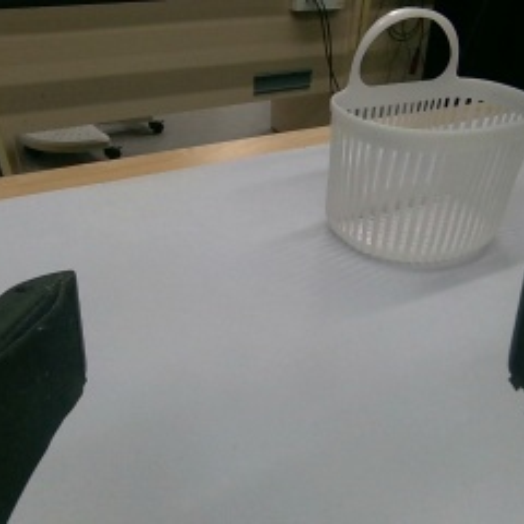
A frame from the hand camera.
[INFO] the basket width (real): 4.8 inches.
[INFO] closer: the basket or the handle near column 354, row 79: The basket.
[INFO] point-to-point distance the basket near column 433, row 136–the handle near column 354, row 79: 3.2 inches.
